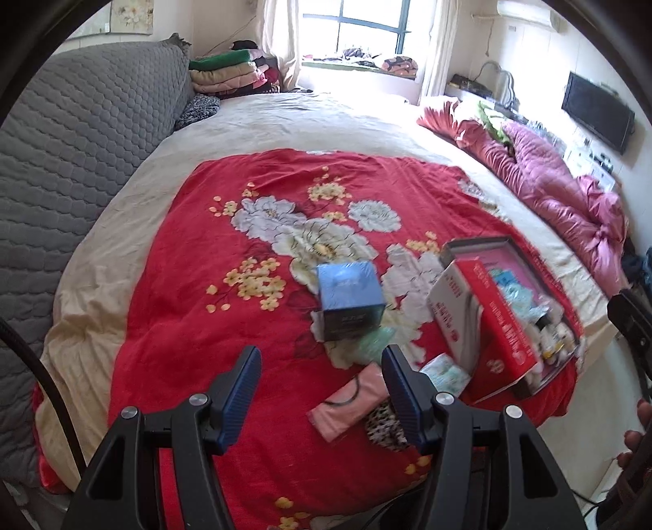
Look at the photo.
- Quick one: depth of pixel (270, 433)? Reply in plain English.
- Estimated at 23.6 cm.
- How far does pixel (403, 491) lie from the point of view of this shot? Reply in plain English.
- Looks like 22.8 cm.
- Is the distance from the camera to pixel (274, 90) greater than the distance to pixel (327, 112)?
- yes
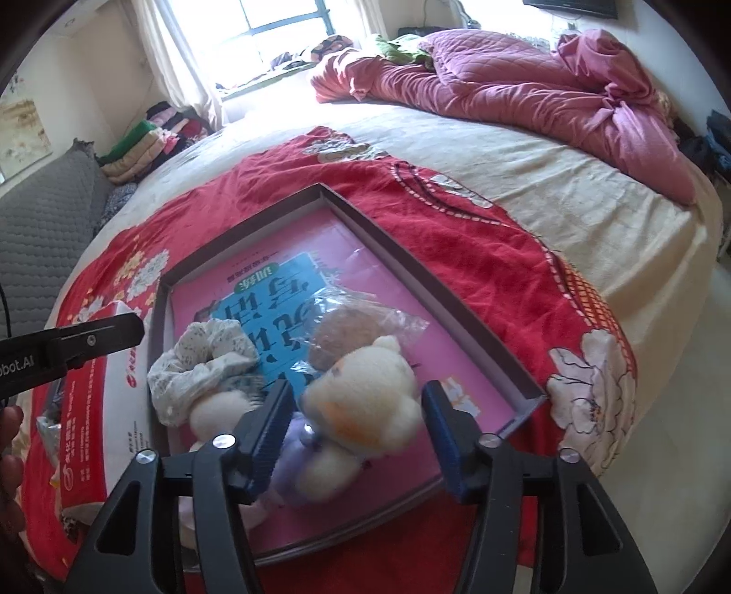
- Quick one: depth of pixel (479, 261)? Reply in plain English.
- Estimated at 20.8 cm.
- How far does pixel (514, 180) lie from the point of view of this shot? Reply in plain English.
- Looks like 27.8 cm.
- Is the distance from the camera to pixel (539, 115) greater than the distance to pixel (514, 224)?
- yes
